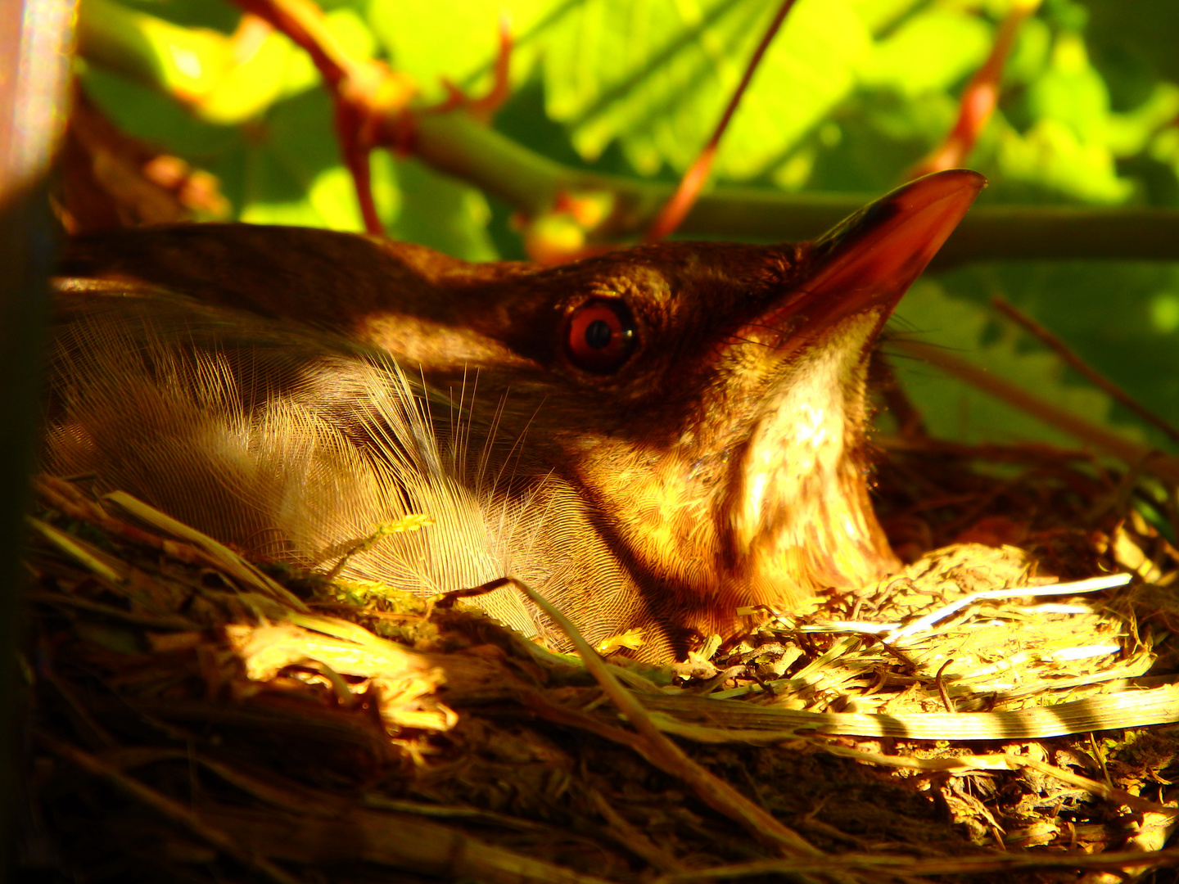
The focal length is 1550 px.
### So how far is the twig located at <675, 753> from the bird located at <500, 410>? Report lengths in centimetres. A rough figure will do.
5 cm

### Compute the depth of the twig located at <675, 753> in camera coordinates. Report lengths in centimetres. A rough figure will do.
14 cm

